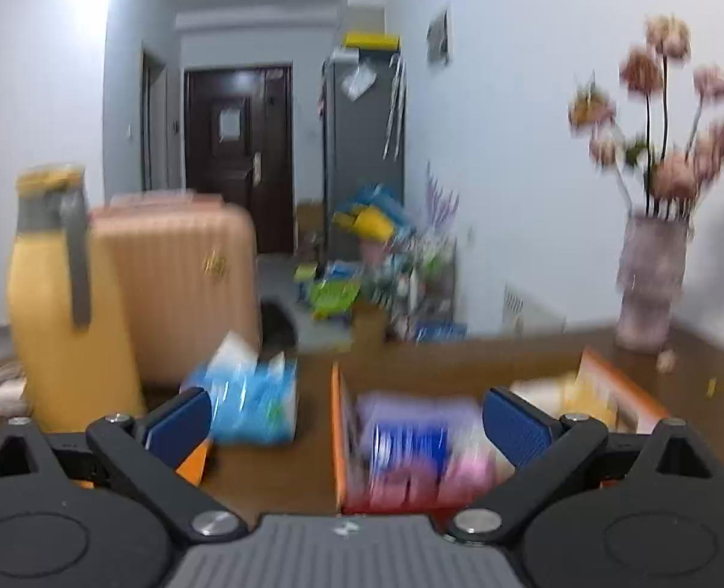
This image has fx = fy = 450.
Question: Check: the folded purple cloth seen at [411, 405] nearer than 66 centimetres to camera?
Answer: yes

Question: Tell me: the orange-edged cardboard box seen at [337, 433] or the white-and-yellow plush toy seen at [561, 391], which is nearer the camera?
Answer: the orange-edged cardboard box

Question: Identify whichever of the peach suitcase seen at [183, 290] and the yellow thermos seen at [62, 312] lies farther from the camera.
Answer: the peach suitcase

Question: What is the distance between the camera and the point at [636, 229]?
Answer: 68.3 centimetres

Question: What depth would a depth sensor at the camera report for the blue tissue pack seen at [249, 402]?
Answer: 47.8 centimetres

Question: What's the distance to the point at [231, 94] from the camera position?
Answer: 434.9 centimetres

Question: Quick one: depth of the point at [35, 578]?
Answer: 3.8 centimetres

